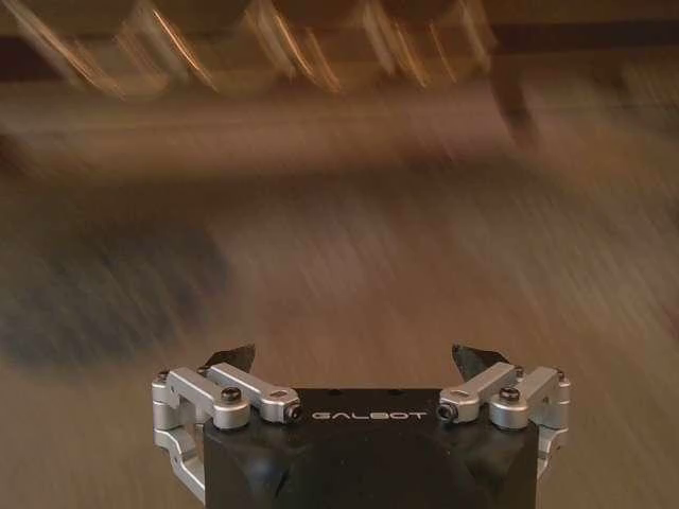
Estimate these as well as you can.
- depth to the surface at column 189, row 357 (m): 0.43
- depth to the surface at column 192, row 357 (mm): 434
